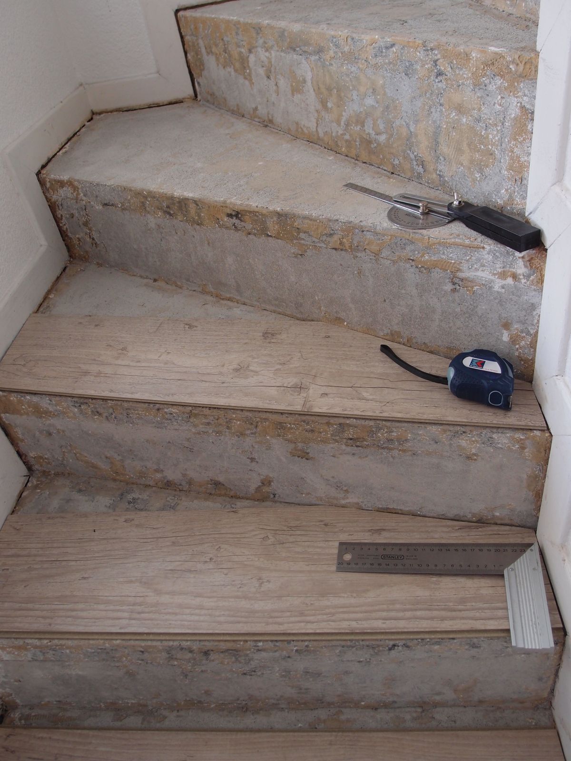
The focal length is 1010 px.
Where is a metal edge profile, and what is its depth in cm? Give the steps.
Location: (528, 603)
Edges: (524, 553), (533, 649)
Size in the image = √((533 - 524)² + (649 - 553)²) = 96 px
True size ≈ 12.0 cm
Depth = focal length × true size / size in the image = 1010 × 12.0 / 96 = 126.2 cm
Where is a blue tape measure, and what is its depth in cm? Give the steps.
Location: (470, 376)
Edges: (380, 350), (513, 385)
Size in the image = √((513 - 380)² + (385 - 350)²) = 138 px
True size ≈ 17.5 cm
Depth = focal length × true size / size in the image = 1010 × 17.5 / 138 = 128.1 cm
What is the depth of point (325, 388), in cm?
137.0
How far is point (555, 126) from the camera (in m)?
1.18
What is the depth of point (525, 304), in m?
1.28
